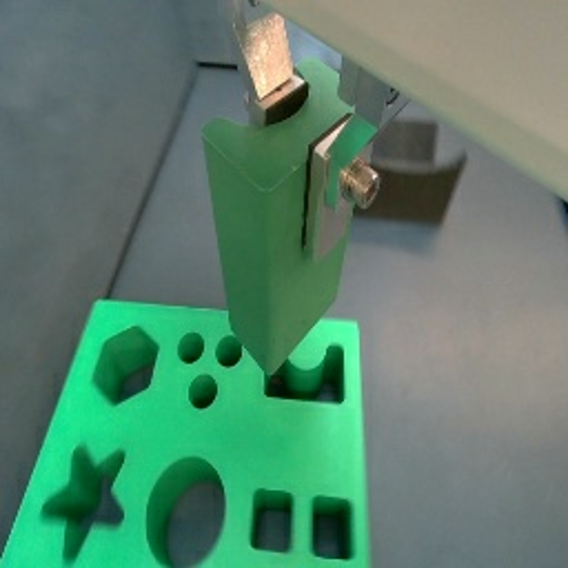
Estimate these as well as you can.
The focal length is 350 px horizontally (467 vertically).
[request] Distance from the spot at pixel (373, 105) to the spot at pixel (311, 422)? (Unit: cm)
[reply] 19.5 cm.
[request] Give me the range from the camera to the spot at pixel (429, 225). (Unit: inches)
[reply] 16.1 in.
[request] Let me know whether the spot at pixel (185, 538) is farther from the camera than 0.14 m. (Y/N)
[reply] Y.
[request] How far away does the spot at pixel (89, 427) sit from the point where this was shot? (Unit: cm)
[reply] 25.5 cm.
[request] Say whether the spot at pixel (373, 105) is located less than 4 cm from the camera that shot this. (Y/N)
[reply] N.
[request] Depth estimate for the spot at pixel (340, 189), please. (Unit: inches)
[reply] 4.6 in.
